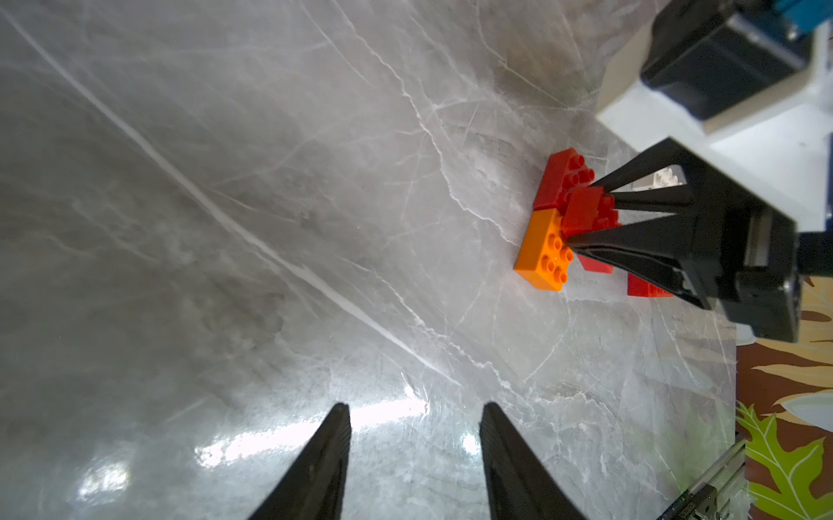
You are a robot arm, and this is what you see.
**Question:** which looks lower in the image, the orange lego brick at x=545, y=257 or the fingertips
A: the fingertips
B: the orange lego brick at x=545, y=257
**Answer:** A

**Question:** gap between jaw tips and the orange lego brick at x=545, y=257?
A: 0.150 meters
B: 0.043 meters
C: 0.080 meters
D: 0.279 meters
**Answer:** A

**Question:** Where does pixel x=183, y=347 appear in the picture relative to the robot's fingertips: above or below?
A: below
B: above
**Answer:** B

